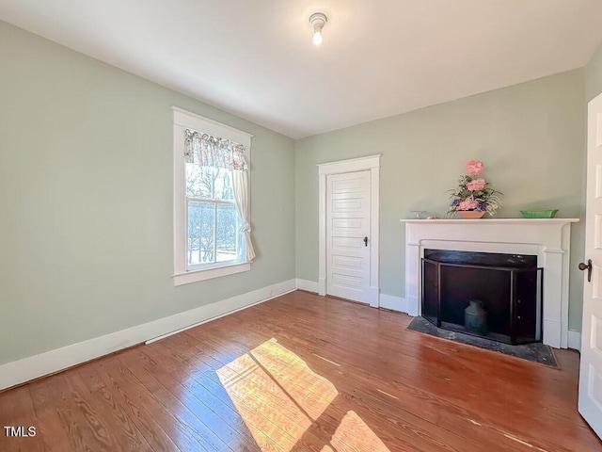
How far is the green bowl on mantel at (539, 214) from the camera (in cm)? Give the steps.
Endpoints: (520, 212), (558, 211)
Real size ≈ 37.7 cm
Apparent size = sqrt((558 - 520)^2 + (212 - 211)^2) = 38 px
Focal length ≈ 250 px
Distance = focal length * real size / apparent size = 250 * 37.7 / 38 = 248.0 cm
